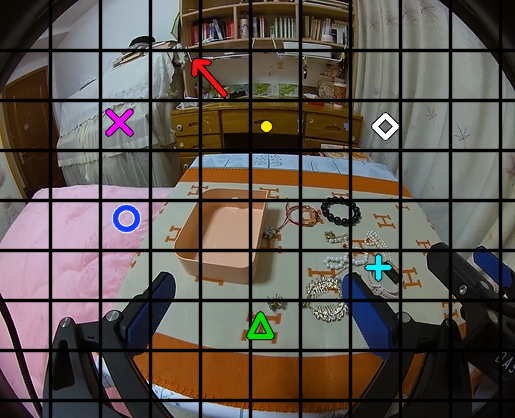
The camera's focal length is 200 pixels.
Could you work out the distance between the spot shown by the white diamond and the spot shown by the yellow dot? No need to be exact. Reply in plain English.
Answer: Close to 669 mm.
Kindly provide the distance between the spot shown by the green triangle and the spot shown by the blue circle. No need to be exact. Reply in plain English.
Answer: roughly 603 mm
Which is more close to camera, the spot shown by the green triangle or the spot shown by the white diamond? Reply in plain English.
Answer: The spot shown by the green triangle is nearer.
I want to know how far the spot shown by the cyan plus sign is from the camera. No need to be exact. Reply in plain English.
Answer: 290 mm from the camera.
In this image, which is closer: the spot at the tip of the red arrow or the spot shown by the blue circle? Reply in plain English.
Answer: It looks like the spot shown by the blue circle is nearer.
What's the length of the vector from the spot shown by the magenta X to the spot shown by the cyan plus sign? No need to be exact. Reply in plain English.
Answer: It comes to 1572 mm.
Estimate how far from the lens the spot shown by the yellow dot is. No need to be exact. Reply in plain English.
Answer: Somewhere near 1067 mm.
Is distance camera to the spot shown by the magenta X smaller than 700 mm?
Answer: no
